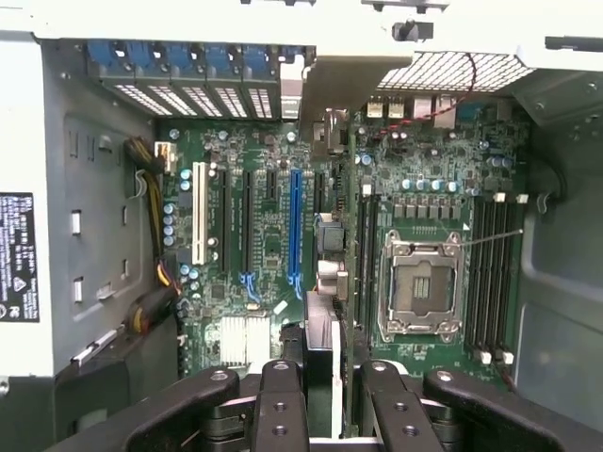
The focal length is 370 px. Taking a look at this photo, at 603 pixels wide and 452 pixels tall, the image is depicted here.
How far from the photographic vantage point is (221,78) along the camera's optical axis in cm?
21.1

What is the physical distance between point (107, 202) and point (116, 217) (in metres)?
0.02

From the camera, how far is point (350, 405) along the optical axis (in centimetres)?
11.6

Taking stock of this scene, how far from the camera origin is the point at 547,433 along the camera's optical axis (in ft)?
0.26

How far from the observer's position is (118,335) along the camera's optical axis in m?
0.25

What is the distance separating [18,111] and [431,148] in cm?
29.2

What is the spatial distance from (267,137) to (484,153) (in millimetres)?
193

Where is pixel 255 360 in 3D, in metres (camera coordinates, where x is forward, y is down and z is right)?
(0.333, 0.117, -0.040)

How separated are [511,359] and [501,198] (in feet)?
0.47

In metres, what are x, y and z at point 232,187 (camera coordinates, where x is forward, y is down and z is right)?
(0.322, -0.037, -0.059)

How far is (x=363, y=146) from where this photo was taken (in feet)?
1.06

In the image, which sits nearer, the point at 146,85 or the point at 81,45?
the point at 81,45

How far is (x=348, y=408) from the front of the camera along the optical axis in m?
0.12

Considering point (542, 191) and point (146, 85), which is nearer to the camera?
point (146, 85)

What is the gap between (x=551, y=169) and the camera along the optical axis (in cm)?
30.1

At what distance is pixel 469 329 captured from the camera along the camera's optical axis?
33.7 cm

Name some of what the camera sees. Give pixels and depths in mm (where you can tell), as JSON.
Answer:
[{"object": "processor socket", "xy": [420, 287], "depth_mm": 333}, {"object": "gpu", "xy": [320, 354], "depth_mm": 119}, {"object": "silvery bracket", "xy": [334, 81]}]

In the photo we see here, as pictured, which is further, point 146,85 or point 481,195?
point 481,195
